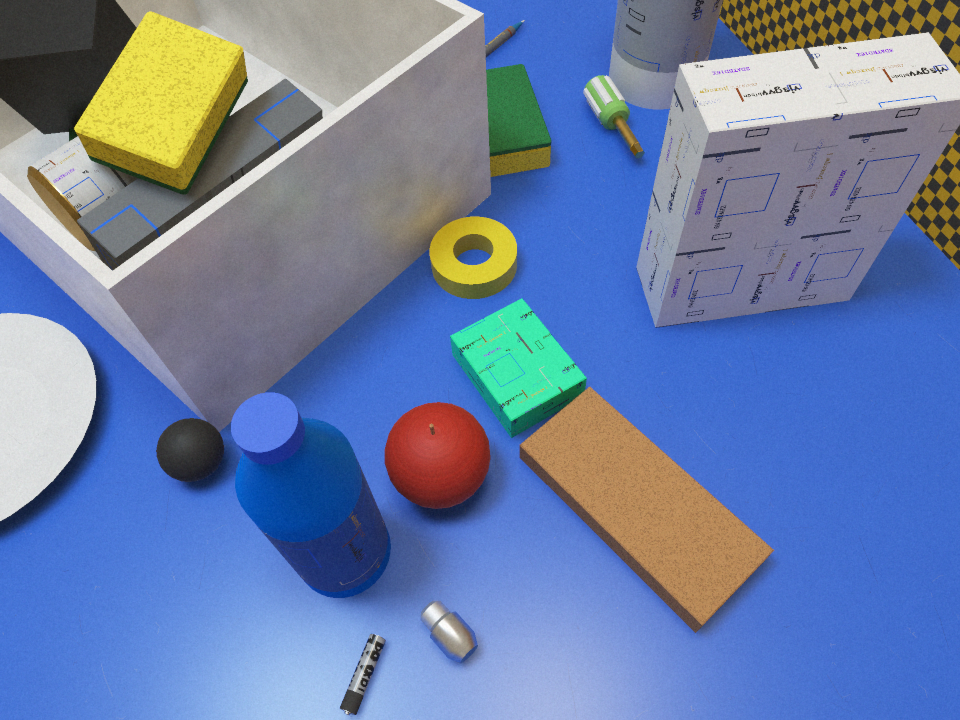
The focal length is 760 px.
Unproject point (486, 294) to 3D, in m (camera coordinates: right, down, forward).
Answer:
(0.005, -0.051, 0.591)

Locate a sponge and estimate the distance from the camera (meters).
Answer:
(164, 103), 0.512 meters

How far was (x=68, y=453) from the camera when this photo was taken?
0.518 metres

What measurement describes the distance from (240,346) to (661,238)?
297 mm

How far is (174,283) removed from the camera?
0.430 m

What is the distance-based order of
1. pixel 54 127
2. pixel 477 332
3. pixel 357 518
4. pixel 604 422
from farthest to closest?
pixel 54 127, pixel 477 332, pixel 604 422, pixel 357 518

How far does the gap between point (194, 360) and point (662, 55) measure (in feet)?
1.516

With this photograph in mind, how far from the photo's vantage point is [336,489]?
37.0cm

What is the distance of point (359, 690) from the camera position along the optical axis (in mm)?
437

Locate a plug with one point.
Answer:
[449,631]

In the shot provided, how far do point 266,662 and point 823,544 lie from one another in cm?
35.4

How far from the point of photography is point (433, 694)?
0.443 m

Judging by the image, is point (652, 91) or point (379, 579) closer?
point (379, 579)

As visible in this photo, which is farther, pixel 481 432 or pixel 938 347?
pixel 938 347

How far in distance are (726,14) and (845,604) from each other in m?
0.734

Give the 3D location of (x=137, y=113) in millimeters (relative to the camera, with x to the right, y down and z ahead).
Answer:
(-229, -165, 506)

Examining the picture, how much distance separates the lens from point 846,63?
43.6cm

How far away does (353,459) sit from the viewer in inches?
15.15

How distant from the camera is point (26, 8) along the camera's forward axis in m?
0.579
